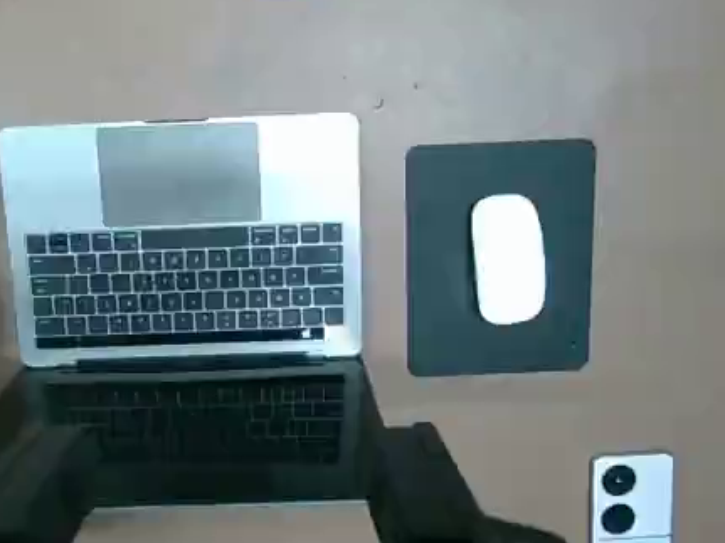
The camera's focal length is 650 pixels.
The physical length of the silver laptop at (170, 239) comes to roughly 30.4 cm.
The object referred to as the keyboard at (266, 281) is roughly 27.2 cm long.
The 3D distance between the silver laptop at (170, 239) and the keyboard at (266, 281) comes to 9.1 cm.
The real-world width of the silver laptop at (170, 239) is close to 20.5 cm.
